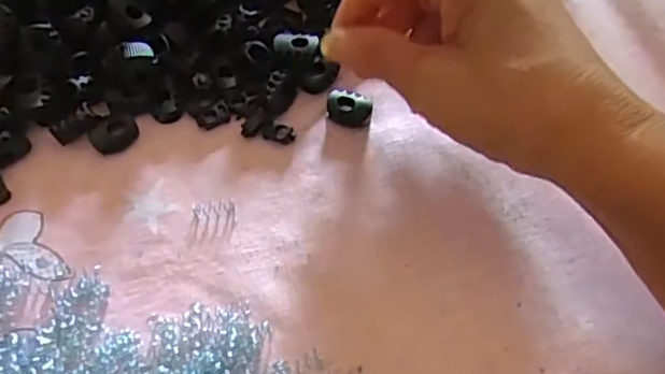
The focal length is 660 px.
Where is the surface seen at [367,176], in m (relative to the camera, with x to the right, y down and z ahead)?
(0.016, -0.005, 0.308)

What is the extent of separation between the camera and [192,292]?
0.285m

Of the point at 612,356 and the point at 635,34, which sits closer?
the point at 612,356

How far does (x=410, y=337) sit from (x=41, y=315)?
0.510ft

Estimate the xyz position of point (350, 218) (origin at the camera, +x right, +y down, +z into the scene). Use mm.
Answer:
(8, 14, 301)

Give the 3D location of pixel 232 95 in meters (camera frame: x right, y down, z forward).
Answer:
(-0.047, -0.044, 0.316)

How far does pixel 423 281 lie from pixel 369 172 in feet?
0.183

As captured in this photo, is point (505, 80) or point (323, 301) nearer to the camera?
point (505, 80)

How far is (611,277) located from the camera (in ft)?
0.960

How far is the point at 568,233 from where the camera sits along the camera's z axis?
0.299m

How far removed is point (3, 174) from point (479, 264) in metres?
0.218

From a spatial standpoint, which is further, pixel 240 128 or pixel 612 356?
pixel 240 128

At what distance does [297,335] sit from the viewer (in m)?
0.279

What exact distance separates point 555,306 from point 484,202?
55mm

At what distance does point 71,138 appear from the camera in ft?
0.994

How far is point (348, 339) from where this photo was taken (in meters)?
0.280

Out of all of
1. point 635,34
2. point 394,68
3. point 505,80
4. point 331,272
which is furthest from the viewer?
point 635,34

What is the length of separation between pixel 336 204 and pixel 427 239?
1.74 inches

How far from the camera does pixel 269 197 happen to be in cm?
30.4

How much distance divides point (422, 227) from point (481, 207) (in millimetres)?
30

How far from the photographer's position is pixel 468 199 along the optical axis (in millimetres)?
306

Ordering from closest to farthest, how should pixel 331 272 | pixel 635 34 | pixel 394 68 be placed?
1. pixel 394 68
2. pixel 331 272
3. pixel 635 34

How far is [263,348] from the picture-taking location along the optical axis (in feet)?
0.902
